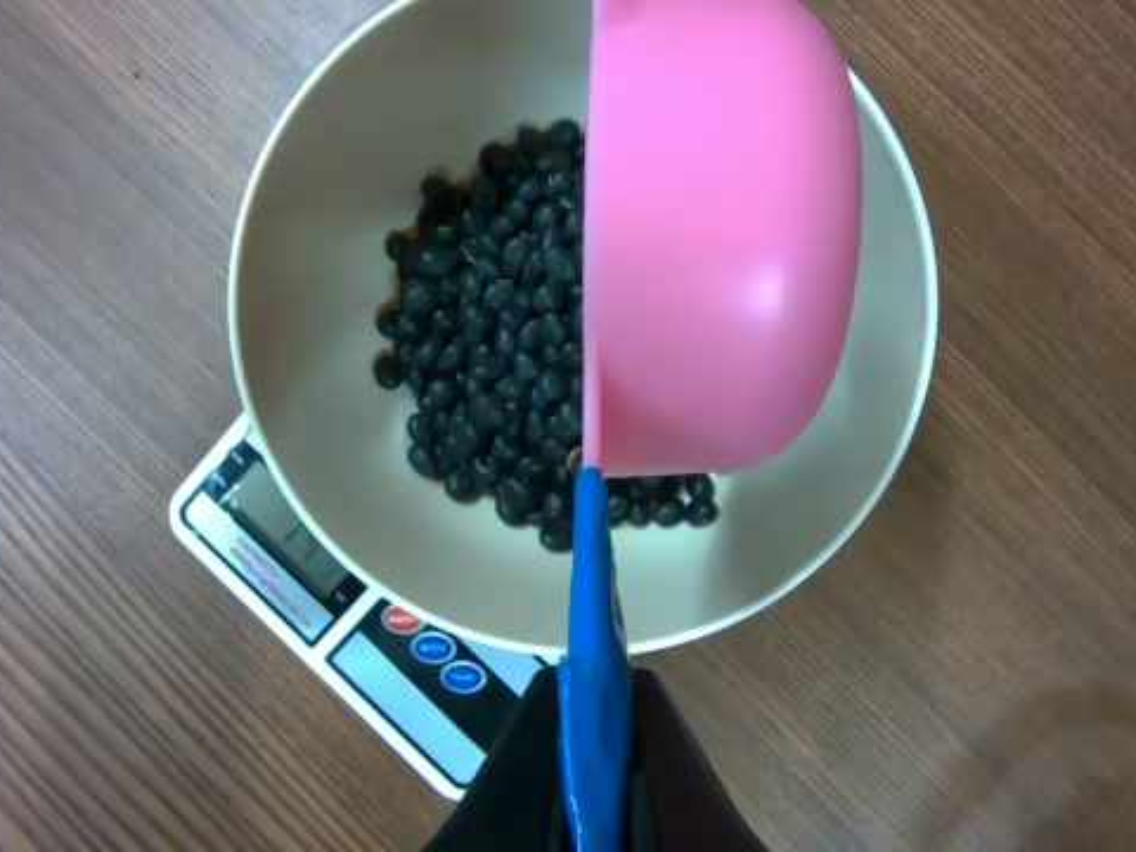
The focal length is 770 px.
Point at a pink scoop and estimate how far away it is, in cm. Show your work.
Position in the image: (720, 259)
Opposite edges: (585, 237), (857, 237)
Size in the image = 857 - 585 = 272 px
Actual size: about 4.0 cm
Depth = focal length * actual size / size in the image = 770 * 4.0 / 272 = 11.3 cm
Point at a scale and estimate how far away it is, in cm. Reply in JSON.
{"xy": [431, 685], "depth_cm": 26.4}
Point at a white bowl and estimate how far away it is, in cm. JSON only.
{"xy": [453, 69], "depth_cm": 20.8}
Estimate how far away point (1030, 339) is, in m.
0.281
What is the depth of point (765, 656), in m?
0.281
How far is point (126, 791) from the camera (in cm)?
28.5
